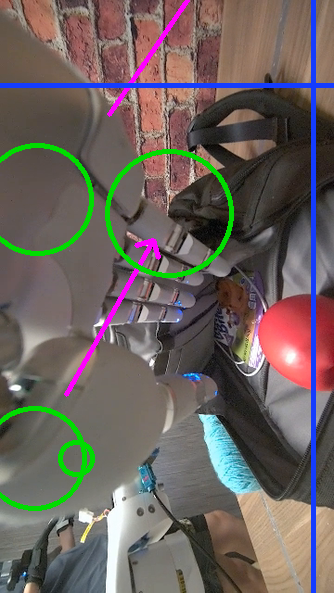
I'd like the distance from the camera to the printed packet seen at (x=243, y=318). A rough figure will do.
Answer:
32 centimetres
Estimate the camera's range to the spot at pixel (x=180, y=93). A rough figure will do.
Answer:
52 centimetres
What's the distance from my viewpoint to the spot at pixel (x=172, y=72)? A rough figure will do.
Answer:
50 centimetres
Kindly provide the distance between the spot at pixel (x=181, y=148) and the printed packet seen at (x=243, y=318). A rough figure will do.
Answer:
52 centimetres
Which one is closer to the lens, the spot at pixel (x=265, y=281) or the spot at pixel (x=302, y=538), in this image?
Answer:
The spot at pixel (x=265, y=281)
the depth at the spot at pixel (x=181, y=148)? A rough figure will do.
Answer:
57 centimetres
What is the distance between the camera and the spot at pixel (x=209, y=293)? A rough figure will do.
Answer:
31 centimetres
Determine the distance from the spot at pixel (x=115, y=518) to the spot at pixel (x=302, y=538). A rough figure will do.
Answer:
29 centimetres
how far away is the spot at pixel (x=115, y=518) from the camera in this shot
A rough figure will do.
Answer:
35 centimetres
